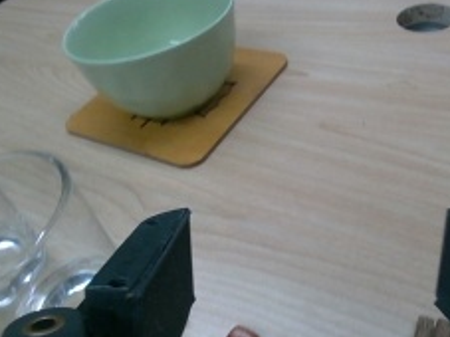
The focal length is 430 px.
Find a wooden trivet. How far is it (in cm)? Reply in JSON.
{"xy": [179, 141], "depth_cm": 30.3}
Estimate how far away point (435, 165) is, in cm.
25.3
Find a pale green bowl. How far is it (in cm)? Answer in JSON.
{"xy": [131, 42], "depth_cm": 34.5}
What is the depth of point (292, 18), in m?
0.402
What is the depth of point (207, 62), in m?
0.280
